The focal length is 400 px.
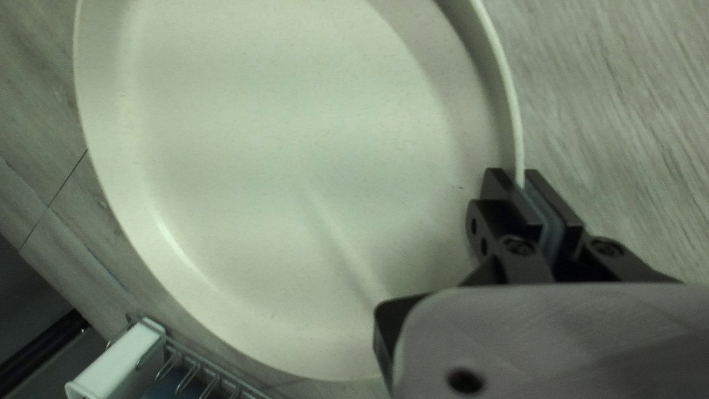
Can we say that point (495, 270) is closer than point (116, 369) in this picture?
Yes

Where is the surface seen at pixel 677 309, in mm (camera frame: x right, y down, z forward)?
(62, 21, 76)

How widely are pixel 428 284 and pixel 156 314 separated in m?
0.39

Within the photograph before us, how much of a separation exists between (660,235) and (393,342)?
7.81 inches

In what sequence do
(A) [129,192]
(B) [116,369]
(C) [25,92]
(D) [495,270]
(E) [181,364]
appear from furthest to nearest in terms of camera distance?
(E) [181,364]
(B) [116,369]
(C) [25,92]
(A) [129,192]
(D) [495,270]

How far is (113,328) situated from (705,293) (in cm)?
62.7

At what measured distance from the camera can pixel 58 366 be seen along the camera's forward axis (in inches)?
22.63

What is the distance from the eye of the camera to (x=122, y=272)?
1.490ft

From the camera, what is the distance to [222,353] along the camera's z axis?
1.497ft

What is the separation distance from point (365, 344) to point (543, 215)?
13.1 cm

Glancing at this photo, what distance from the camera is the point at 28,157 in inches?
16.08

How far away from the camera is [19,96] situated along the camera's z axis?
0.36 m

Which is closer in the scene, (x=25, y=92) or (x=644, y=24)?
(x=644, y=24)

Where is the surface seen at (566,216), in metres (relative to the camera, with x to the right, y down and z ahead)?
(0.065, 0.005, 0.121)

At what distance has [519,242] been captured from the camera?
11.6 cm

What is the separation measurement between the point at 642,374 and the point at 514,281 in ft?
0.12

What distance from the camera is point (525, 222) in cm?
11.9

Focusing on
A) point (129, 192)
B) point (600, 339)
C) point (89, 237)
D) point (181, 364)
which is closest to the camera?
point (600, 339)

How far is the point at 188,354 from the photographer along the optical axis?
1.590 feet

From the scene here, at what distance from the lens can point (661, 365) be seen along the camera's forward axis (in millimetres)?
66

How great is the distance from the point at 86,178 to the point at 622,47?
43.6 cm

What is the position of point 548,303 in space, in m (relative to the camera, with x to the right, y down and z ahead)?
(0.038, 0.020, 0.078)

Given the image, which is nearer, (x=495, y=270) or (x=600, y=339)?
(x=600, y=339)
